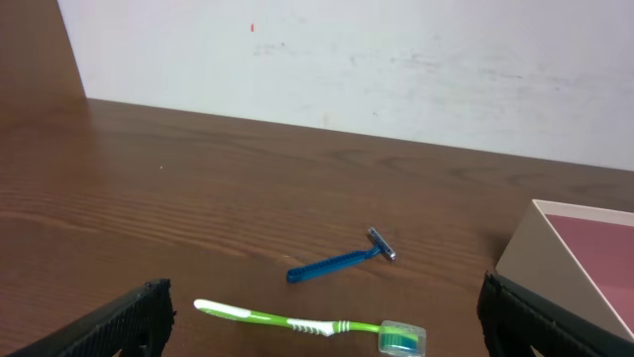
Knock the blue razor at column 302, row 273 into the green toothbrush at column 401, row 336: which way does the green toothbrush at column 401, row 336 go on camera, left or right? right
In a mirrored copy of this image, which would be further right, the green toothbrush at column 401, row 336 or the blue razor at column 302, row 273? the blue razor
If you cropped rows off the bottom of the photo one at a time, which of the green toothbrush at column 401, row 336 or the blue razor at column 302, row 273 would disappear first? the green toothbrush
